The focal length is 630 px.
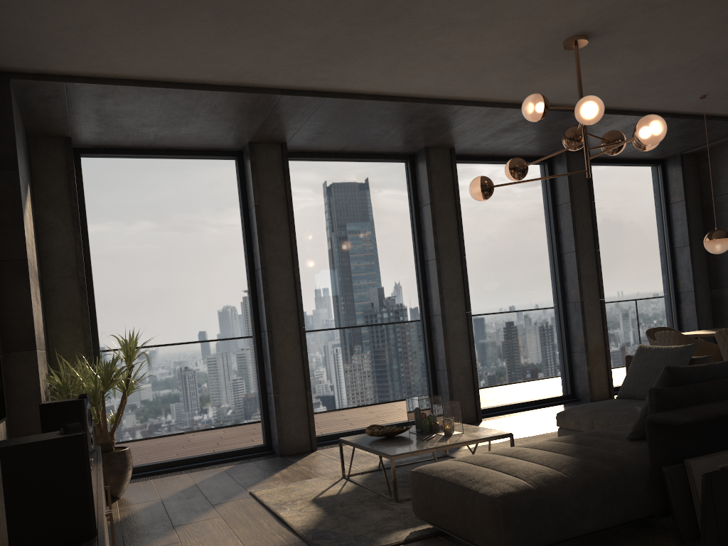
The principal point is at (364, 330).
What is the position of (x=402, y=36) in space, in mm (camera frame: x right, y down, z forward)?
(256, -1978, 4225)

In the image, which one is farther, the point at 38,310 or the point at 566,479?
the point at 38,310

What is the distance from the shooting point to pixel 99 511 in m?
2.28

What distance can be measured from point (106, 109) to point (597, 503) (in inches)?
173

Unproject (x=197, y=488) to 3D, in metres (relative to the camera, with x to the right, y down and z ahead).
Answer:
(-1.32, 1.25, 4.97)

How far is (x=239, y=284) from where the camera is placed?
618 centimetres

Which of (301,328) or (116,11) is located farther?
(301,328)

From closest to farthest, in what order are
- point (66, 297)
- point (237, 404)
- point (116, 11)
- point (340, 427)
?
point (116, 11) < point (66, 297) < point (237, 404) < point (340, 427)

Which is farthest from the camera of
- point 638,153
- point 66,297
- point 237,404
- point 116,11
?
point 638,153

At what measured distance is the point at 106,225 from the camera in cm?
572

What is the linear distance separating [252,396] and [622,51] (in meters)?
4.38

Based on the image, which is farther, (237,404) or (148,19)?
(237,404)

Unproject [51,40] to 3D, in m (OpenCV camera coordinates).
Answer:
(-1.90, -1.76, 3.82)

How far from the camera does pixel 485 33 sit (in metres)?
4.31

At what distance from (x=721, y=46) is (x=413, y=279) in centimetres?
346

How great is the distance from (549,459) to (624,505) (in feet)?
1.28

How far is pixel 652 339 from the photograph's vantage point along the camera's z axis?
6.76m

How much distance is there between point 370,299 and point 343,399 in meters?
1.11

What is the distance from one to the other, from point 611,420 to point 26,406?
3953 mm

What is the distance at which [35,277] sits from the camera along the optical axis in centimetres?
466

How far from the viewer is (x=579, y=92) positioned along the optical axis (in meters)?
4.55

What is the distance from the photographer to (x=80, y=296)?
537cm

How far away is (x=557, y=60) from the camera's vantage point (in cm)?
489
